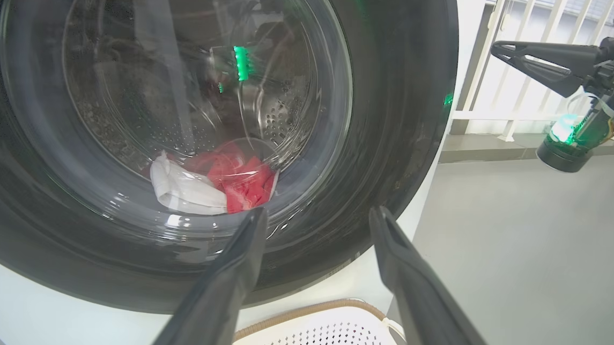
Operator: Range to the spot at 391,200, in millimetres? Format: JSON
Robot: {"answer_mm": 297}
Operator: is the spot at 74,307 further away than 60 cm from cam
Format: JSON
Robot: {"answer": false}
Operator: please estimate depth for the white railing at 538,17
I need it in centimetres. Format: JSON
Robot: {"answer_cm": 118}
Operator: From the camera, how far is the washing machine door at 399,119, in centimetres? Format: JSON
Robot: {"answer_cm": 26}
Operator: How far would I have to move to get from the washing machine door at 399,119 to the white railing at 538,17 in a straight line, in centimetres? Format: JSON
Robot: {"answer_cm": 155}
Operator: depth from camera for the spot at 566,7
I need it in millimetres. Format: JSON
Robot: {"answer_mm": 1172}
